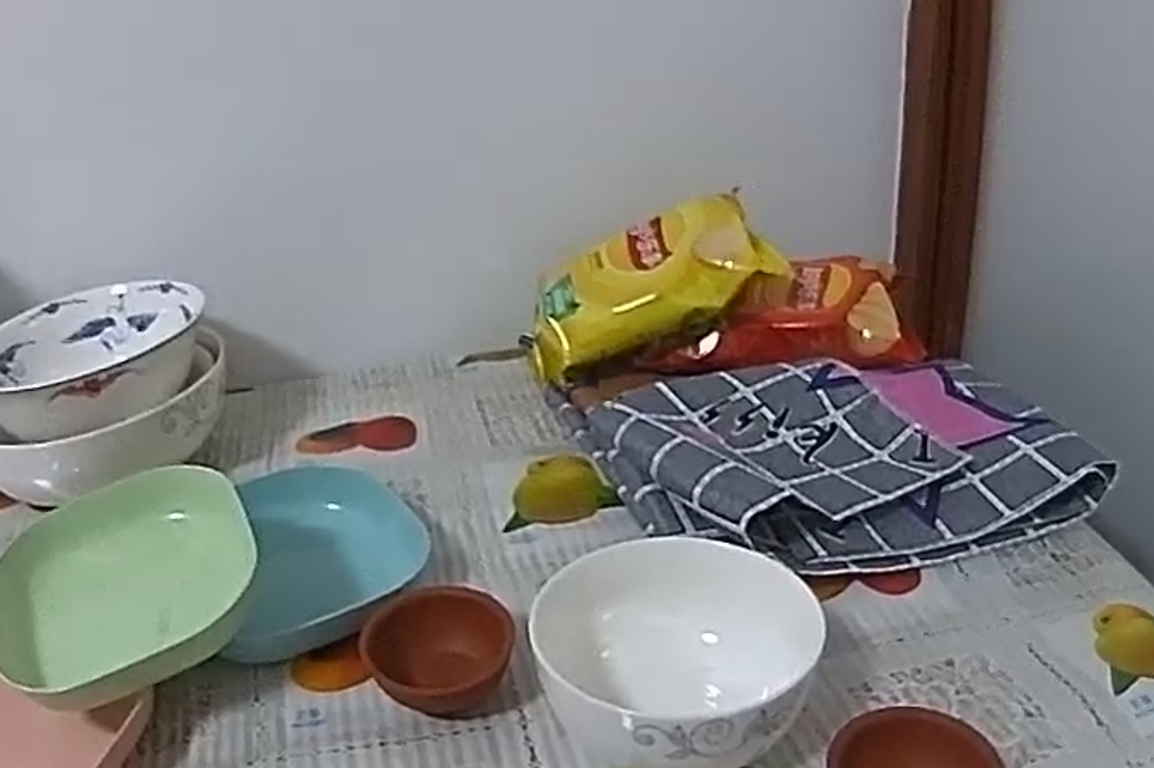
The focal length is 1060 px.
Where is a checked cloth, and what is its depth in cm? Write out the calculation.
Pixel: (845, 461)
Edge pixels: (603, 470), (1117, 470)
Apparent size = 1117 - 603 = 514 px
True size ≈ 29.7 cm
Depth = focal length * true size / apparent size = 1060 * 29.7 / 514 = 61.2 cm
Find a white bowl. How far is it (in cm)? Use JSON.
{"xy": [678, 652], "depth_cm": 48.0}
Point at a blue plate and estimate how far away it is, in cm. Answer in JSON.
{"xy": [333, 555], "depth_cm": 55.2}
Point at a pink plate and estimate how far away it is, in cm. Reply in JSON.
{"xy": [0, 760], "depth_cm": 40.7}
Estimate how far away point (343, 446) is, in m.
0.674
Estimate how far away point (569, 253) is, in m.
0.813
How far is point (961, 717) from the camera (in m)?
0.462
